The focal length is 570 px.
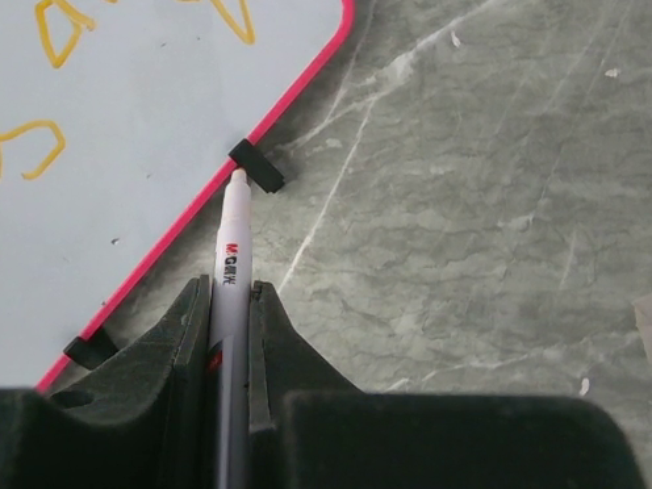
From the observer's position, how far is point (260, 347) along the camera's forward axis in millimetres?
94

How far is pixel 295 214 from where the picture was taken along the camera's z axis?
0.328 meters

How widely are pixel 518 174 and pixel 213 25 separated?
172 mm

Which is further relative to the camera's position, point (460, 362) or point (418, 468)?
point (460, 362)

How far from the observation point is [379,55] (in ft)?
1.053

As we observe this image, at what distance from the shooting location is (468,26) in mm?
311

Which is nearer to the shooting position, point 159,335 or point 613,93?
point 159,335

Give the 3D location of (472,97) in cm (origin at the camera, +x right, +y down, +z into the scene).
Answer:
(7.6, -7.8, 31.0)

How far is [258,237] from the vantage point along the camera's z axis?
33.2cm

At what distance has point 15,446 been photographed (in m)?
0.031

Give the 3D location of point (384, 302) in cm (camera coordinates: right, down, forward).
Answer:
(3.0, 3.1, 31.5)

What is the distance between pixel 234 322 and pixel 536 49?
10.17 inches

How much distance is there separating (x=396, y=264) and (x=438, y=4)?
14.4 cm

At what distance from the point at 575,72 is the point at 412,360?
0.168 metres

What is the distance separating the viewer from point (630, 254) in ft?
0.955

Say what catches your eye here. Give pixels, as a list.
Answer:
- white marker (233,235)

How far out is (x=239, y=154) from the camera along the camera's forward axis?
297mm

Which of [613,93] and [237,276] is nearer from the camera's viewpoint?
[237,276]
